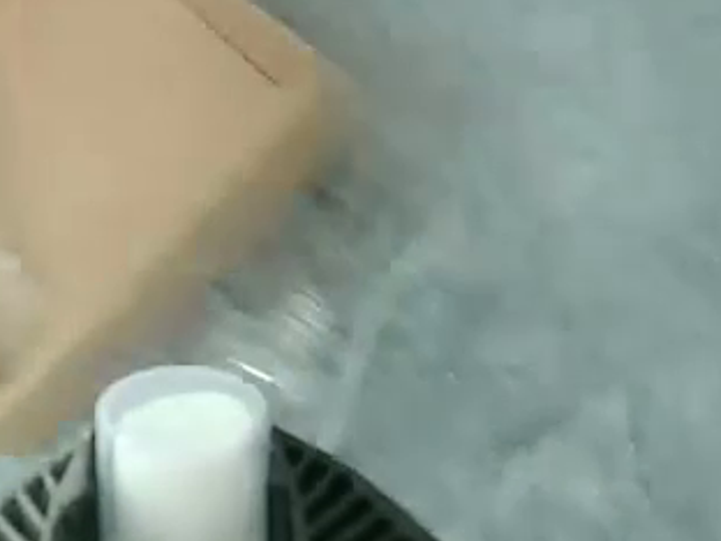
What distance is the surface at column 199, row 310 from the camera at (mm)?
356mm
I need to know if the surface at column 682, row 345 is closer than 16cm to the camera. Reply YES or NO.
NO
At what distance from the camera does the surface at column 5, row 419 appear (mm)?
300mm
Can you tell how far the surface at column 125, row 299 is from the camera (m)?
0.304m
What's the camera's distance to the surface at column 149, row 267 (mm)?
304mm
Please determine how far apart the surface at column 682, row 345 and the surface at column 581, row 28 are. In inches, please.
4.6in
